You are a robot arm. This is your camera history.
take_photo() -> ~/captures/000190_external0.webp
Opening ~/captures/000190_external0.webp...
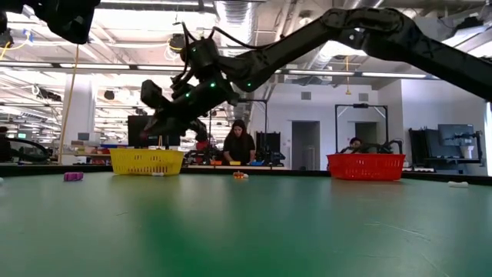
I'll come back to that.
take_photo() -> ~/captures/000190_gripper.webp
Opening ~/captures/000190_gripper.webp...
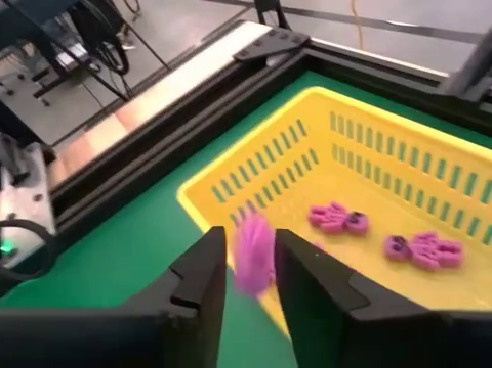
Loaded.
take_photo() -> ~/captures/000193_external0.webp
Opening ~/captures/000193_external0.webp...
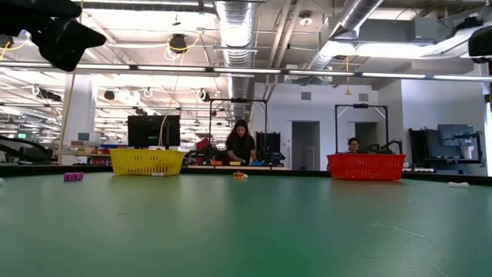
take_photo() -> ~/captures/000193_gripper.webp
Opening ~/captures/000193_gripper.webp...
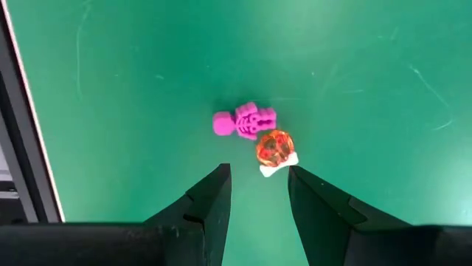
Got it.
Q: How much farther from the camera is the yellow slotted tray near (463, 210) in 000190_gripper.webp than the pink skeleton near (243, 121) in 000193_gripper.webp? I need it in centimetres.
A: 3.6 cm
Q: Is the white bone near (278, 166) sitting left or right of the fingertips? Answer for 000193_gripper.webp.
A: right
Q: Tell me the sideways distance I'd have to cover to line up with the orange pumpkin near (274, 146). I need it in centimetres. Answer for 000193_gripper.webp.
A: right 0.8 cm
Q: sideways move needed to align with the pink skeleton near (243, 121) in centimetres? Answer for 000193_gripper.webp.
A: left 0.8 cm
